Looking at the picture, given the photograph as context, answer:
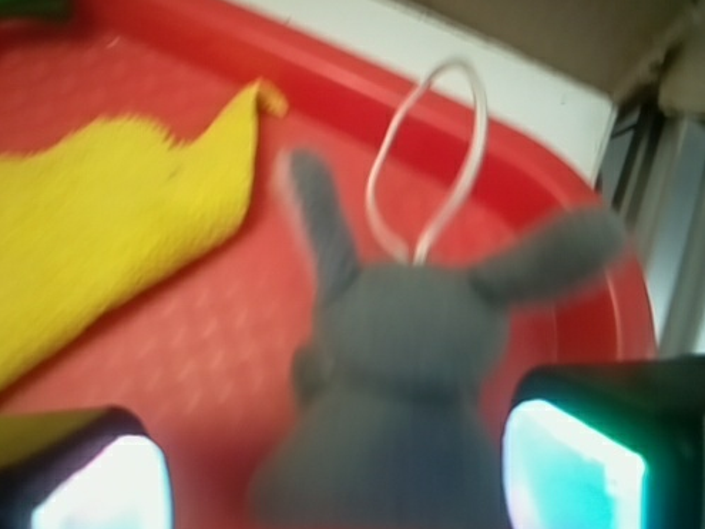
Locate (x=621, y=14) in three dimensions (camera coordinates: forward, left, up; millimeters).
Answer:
(130, -77, 71)

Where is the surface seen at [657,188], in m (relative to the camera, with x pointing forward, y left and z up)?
(0.131, -0.086, 0.021)

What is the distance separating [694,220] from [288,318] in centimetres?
11.4

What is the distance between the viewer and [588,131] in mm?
147

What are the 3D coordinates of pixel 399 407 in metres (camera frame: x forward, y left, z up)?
(0.089, -0.009, -0.027)

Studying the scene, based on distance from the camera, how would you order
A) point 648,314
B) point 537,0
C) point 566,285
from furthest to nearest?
point 537,0 > point 648,314 > point 566,285

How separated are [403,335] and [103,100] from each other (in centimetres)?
11.1

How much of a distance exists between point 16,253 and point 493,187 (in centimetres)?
12.6

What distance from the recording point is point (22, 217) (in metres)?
0.116

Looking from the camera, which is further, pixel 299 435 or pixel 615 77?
pixel 615 77

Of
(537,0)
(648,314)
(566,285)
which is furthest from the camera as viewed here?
(537,0)

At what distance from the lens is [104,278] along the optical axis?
0.112 metres

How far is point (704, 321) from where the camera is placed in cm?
11.9

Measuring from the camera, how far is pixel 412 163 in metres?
0.134

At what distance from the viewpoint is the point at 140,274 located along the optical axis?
0.375ft

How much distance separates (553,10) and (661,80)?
39 millimetres

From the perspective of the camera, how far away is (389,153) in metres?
0.135

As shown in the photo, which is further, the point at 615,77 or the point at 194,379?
the point at 615,77

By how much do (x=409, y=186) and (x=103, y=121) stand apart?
8.9cm

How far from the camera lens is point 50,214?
117mm

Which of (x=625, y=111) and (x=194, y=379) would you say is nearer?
(x=194, y=379)

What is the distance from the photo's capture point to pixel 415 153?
0.435 ft
